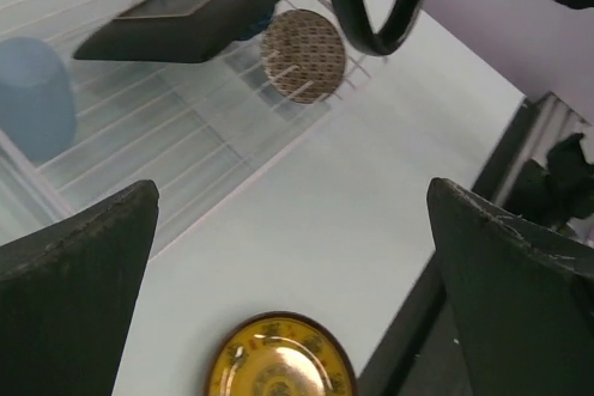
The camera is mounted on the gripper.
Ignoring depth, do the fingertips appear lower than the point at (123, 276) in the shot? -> no
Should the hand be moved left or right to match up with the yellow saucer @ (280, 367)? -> left
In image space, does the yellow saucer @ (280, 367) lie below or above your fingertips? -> below
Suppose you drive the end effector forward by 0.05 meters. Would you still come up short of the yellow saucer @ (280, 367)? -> no
